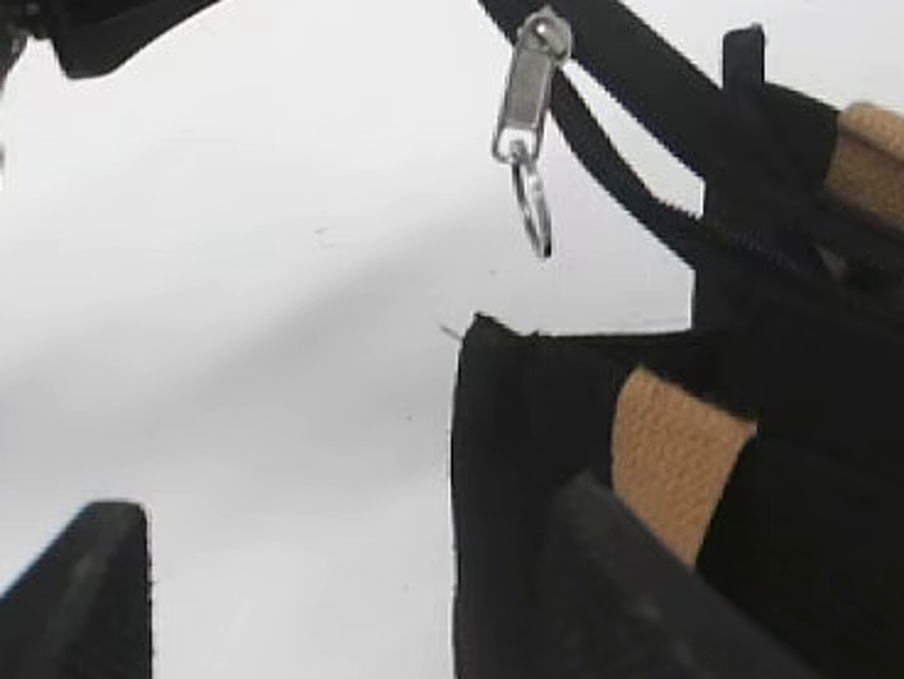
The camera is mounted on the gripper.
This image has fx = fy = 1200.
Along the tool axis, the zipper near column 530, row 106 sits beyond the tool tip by 0.139 m.
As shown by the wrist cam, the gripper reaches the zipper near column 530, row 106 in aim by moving up.
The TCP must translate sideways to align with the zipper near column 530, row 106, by 0.040 m right.
